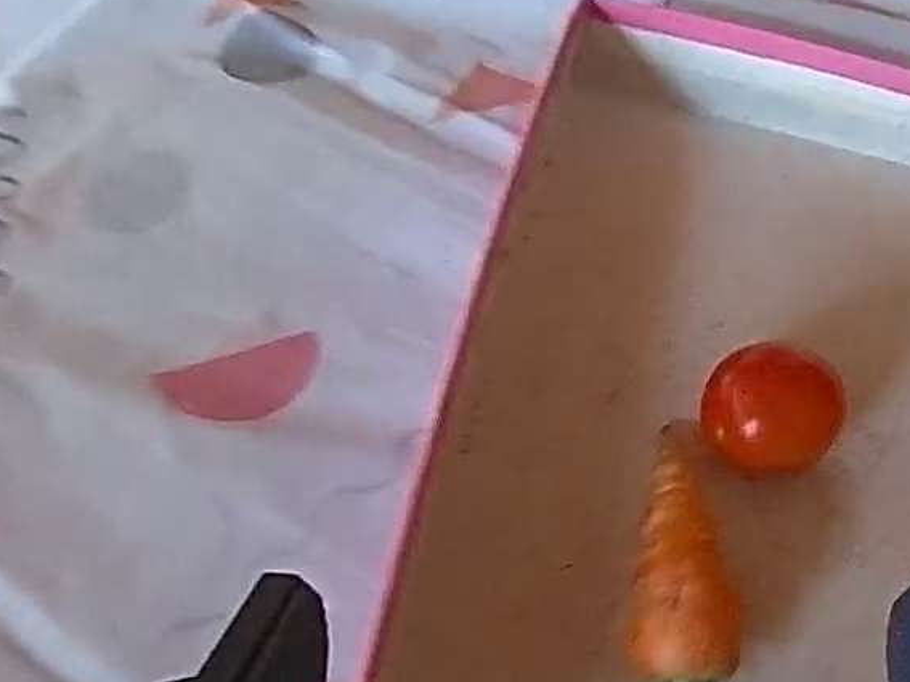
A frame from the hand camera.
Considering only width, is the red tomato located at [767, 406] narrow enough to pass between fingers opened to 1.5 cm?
No
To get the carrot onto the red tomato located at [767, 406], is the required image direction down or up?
Up
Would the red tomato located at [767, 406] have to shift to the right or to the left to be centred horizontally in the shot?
Left
